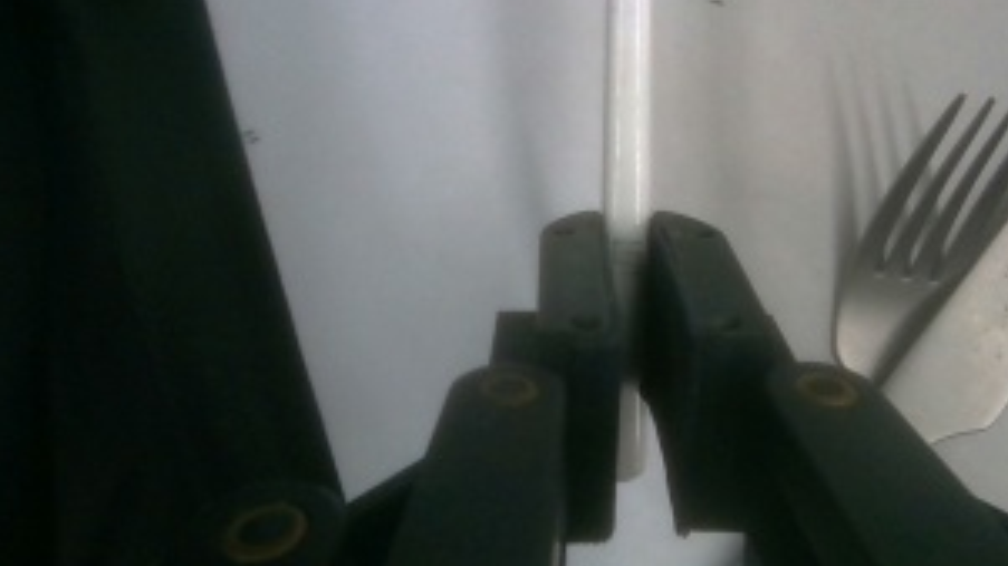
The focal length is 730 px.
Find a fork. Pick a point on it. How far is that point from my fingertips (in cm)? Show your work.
Where the fingertips would meet: at (619, 263), depth ≈ 11.2 cm
Fork: at (929, 229), depth ≈ 15.1 cm
Ahead = object depth − fingertip depth = 15.1 − 11.2 = 3.9 cm
Right of the fingertips ≈ 6.8 cm
Down from the fingertips ≈ -0.5 cm
Distance = √(ahead² + right² + down²) = √(3.9² + 6.8² + (-0.5)²) = 7.9 cm
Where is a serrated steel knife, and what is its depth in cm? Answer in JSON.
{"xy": [956, 380], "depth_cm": 14.4}
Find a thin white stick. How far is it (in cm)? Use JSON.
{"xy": [627, 1], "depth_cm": 10.1}
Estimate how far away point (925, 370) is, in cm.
14.5
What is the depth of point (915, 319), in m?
0.149
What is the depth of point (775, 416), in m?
0.068
